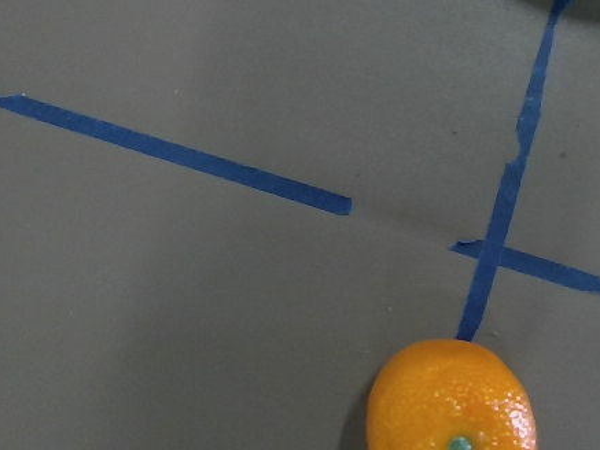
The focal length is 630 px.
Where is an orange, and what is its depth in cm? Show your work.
Position in the image: (448, 406)
Opposite edges: (368, 406), (529, 406)
Size in the image = 529 − 368 = 161 px
True size ≈ 6.5 cm
Depth = focal length × true size / size in the image = 630 × 6.5 / 161 = 25.4 cm
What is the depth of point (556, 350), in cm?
29.1
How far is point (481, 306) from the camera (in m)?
0.294
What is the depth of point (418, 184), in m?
0.301
